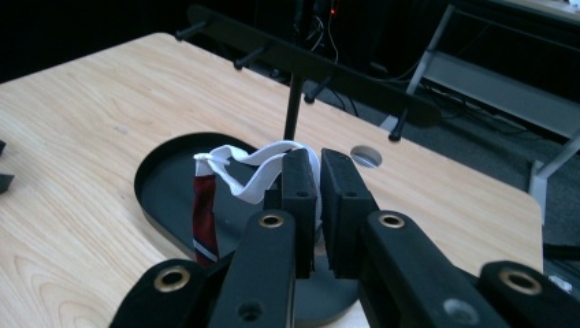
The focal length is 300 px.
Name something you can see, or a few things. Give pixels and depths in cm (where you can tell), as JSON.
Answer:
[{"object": "crossbar", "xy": [308, 64], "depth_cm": 25.2}, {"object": "red strip", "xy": [204, 211]}]

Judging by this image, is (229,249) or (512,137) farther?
(512,137)

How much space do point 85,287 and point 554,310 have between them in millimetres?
345

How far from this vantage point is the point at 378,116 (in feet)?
5.476

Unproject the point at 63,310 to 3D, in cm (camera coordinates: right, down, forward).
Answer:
(-20.3, 13.3, 26.5)

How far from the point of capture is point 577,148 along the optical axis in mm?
1277

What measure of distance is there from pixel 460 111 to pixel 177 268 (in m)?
2.106

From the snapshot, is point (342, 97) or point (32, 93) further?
point (342, 97)

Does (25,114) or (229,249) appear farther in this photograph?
(25,114)

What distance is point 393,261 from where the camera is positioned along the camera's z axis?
0.058m

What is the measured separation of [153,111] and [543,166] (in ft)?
5.645

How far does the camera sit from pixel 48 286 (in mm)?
278

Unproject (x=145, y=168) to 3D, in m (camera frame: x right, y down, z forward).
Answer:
(-0.178, 0.006, 0.368)

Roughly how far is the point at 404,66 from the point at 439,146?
623mm

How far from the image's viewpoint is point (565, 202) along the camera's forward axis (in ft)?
4.558

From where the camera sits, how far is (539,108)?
1354mm

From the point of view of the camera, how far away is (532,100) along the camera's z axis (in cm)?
135.3

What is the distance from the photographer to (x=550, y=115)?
53.01 inches
